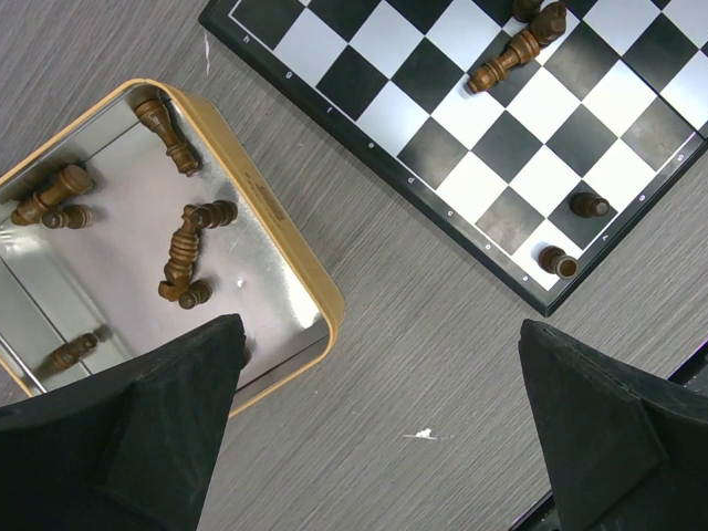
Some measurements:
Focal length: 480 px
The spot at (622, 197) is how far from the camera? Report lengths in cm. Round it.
Approximately 28 centimeters.
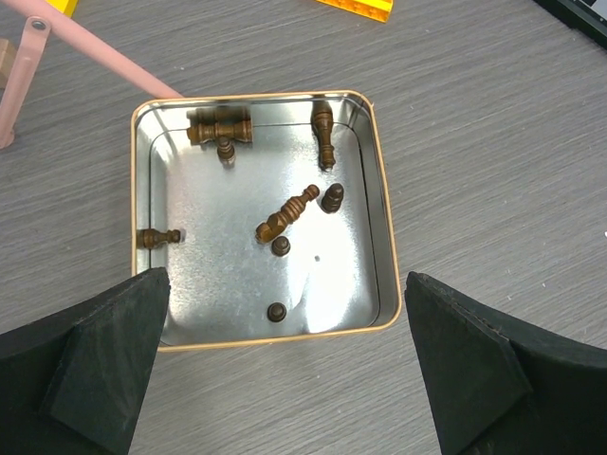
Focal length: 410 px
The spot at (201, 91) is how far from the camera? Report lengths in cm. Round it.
Approximately 37 centimeters.
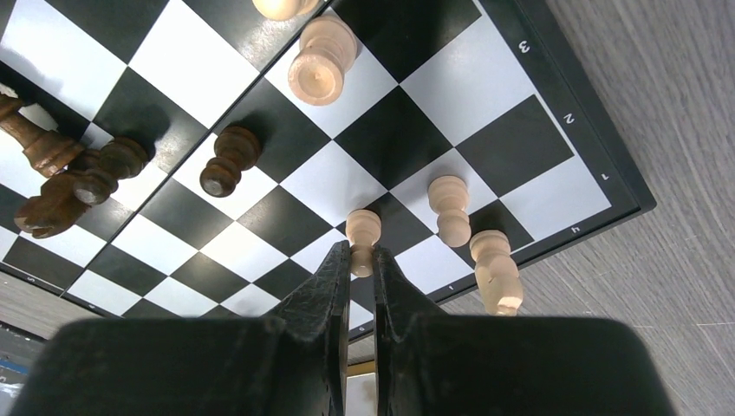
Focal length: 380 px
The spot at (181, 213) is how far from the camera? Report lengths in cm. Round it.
Approximately 17 centimeters.
